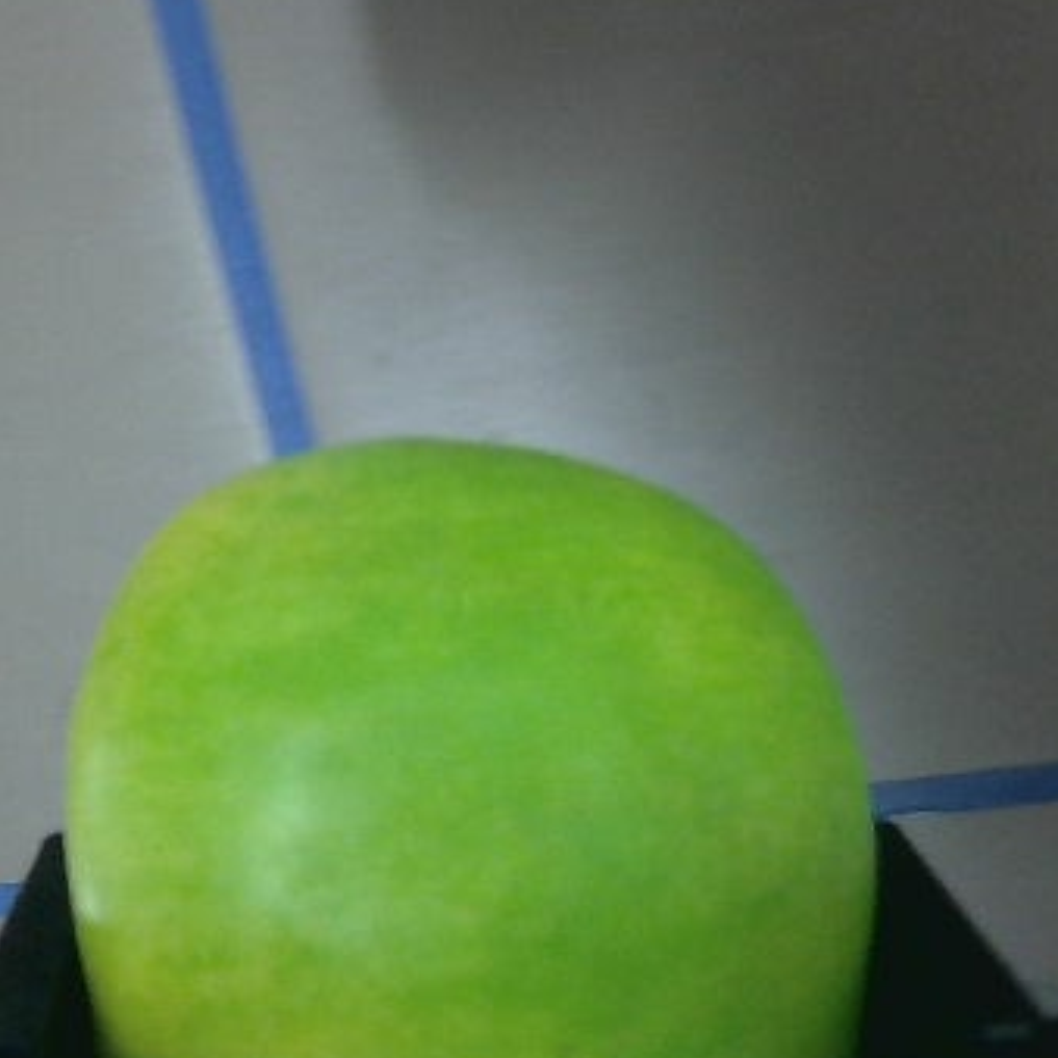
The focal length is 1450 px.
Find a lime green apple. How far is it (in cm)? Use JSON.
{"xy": [472, 794], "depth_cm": 11.0}
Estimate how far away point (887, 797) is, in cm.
32.1
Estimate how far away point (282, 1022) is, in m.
0.110
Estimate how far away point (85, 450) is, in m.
0.304
